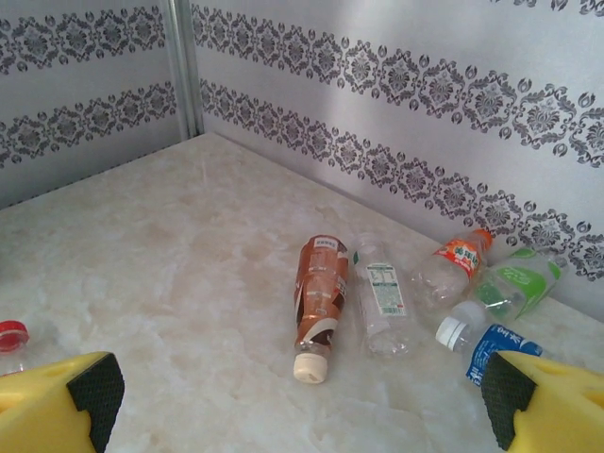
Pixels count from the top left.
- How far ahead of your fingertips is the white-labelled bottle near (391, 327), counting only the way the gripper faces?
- Roughly 213 mm.
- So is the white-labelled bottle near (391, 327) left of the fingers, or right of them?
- It's right for the white-labelled bottle near (391, 327).
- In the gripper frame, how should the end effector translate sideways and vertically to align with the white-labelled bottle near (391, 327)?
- It's 86 mm to the right and 169 mm down in the gripper's frame.
